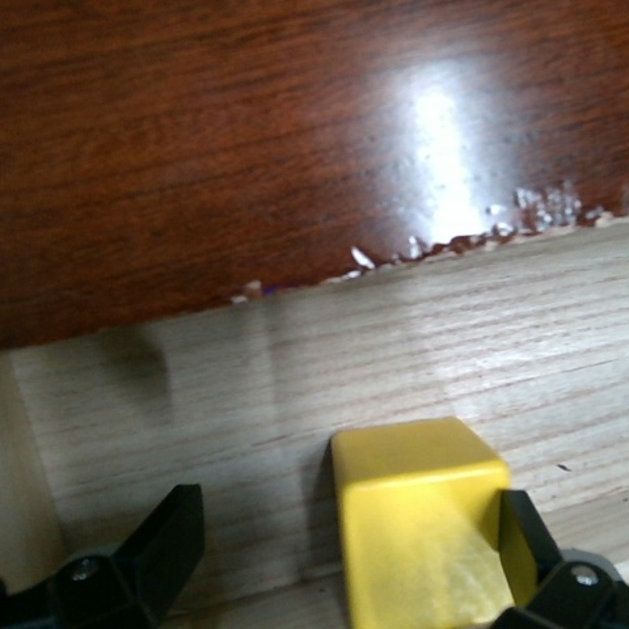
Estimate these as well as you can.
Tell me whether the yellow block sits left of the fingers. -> nope
